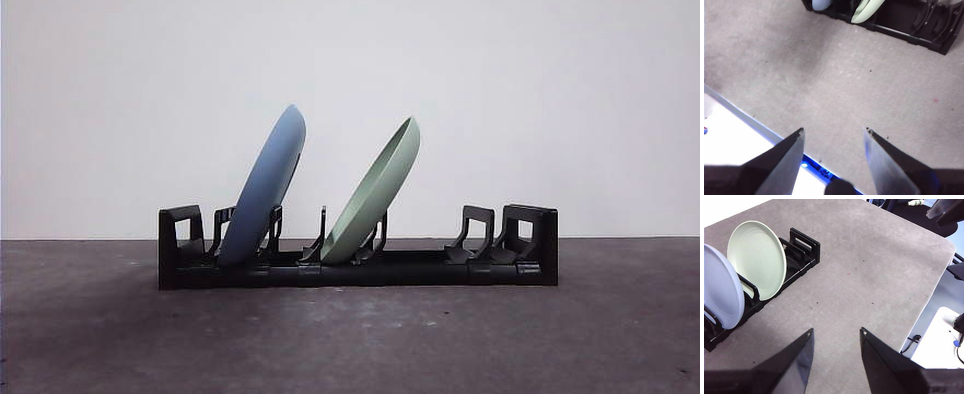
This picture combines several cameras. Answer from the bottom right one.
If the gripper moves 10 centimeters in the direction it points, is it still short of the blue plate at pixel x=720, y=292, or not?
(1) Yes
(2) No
(1)
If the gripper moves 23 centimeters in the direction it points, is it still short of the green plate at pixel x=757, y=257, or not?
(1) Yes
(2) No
(1)
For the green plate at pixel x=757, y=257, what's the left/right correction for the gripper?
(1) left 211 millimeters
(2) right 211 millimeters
(1)
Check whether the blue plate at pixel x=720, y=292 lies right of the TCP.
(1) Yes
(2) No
(2)
